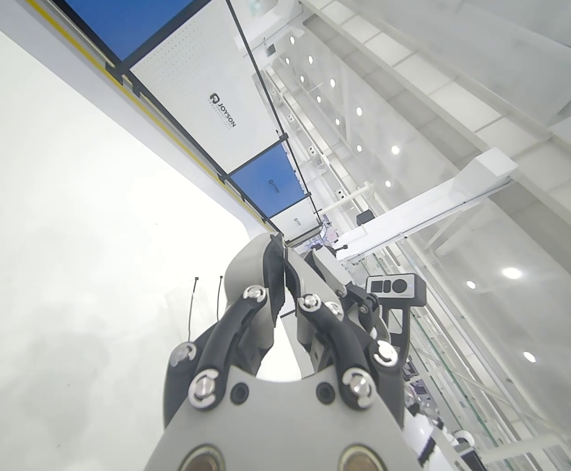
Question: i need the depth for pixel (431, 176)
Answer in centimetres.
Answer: 356 cm.

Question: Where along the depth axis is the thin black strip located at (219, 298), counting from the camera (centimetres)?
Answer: 41 cm.

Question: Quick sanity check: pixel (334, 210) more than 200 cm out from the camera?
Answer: Yes.

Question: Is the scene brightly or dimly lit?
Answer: It is brightly lit, with the white surface on the left looking nearly washed out.

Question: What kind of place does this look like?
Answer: A bright, white indoor industrial or lab space

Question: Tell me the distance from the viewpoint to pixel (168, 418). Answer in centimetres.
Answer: 6 cm.

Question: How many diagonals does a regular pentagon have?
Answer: A regular pentagon has five diagonals.

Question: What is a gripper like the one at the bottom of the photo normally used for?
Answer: Grasping and holding objects

